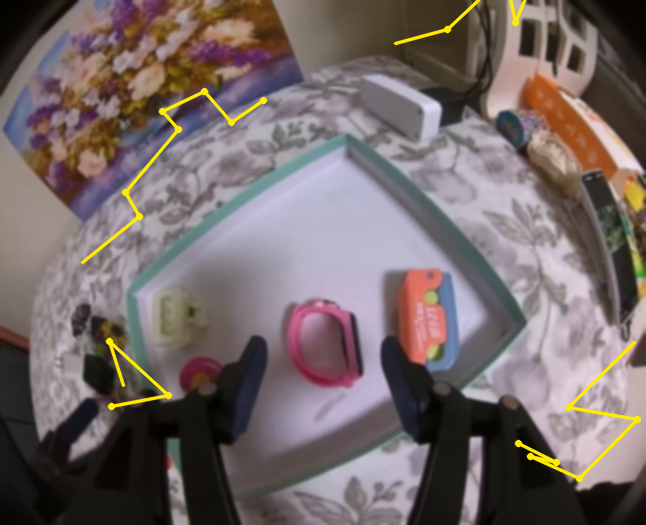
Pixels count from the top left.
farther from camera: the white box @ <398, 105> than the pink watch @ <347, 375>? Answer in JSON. {"value": true}
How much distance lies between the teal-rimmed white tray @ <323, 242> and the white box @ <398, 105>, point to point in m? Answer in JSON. {"value_m": 0.178}
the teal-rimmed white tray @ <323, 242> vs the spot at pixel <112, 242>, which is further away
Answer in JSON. {"value": "spot at pixel <112, 242>"}
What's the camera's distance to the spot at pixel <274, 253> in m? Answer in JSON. {"value_m": 0.215}
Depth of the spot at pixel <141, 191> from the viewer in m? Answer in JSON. {"value_m": 0.325}
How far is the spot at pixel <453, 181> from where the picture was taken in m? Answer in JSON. {"value_m": 0.205}
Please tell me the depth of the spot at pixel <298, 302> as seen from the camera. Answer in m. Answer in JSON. {"value_m": 0.194}
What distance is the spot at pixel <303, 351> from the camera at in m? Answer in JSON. {"value_m": 0.180}
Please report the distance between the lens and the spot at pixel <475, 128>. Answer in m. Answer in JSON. {"value_m": 0.226}
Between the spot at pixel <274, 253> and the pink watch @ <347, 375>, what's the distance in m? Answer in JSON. {"value_m": 0.120}
